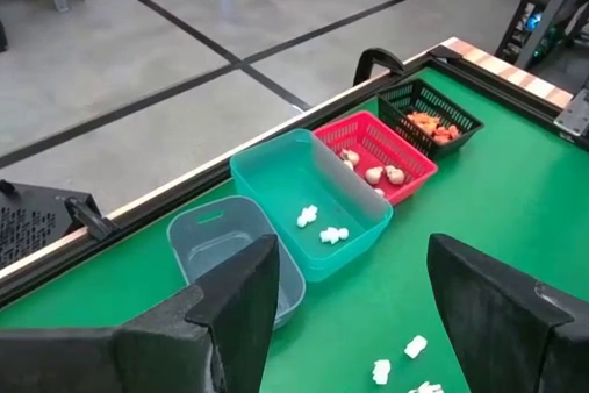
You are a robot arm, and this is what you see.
Q1. Can you tell me the distance from the gripper's fingers to the grey bin located at <212, 230>? Roughly is fine.
A1. ~36 centimetres

Q2. Before grasping the teal bin located at <291, 176>, should you move the gripper right? Write 1 for yes and 0 for no.
A2. 0

Q3. How far is the teal bin located at <291, 176> in front of your fingers, counting only the gripper's forward direction? Roughly is fine.
A3. ~43 centimetres

